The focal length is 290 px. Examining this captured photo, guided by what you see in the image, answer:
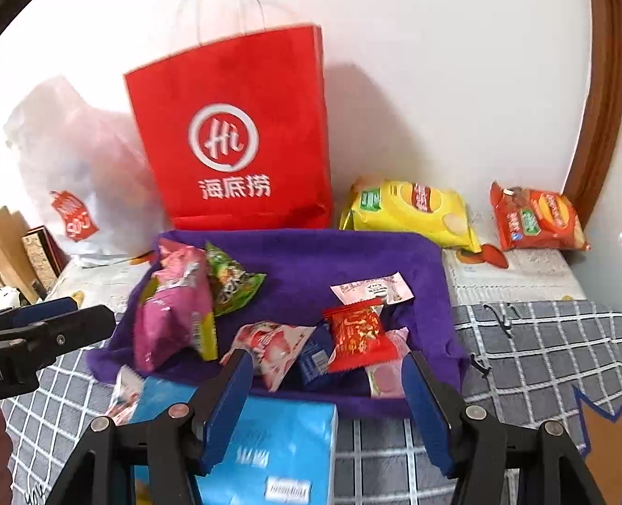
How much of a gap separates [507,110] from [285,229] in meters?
0.39

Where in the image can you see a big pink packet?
(173, 312)

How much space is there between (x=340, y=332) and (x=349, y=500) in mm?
140

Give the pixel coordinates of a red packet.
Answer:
[358, 335]

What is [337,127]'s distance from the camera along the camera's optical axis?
397mm

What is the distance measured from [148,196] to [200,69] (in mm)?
210

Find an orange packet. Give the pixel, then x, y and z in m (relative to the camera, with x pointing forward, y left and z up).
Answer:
[537,220], at (0.338, -0.345, 0.061)

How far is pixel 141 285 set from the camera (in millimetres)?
300

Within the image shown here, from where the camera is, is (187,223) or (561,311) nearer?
(561,311)

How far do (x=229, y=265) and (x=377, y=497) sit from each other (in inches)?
10.08

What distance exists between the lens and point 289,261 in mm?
348

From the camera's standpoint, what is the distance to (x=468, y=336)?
0.803 ft

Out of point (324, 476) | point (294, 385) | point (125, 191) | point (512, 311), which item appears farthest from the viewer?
point (125, 191)

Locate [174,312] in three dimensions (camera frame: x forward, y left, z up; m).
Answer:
(0.231, 0.123, -0.051)

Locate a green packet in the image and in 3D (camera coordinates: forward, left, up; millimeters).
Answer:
(233, 284), at (288, 80, -33)

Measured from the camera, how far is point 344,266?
333mm

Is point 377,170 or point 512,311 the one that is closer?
point 512,311

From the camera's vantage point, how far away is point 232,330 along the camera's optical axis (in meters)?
0.28

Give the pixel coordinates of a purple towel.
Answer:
(321, 254)

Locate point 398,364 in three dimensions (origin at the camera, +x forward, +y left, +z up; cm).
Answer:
(21.2, -7.1, -9.1)

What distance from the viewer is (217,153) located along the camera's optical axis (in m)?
0.31

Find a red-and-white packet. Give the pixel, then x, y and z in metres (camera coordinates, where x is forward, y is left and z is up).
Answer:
(275,345), at (0.235, 0.031, -0.079)

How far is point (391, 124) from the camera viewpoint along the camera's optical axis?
38.5 cm
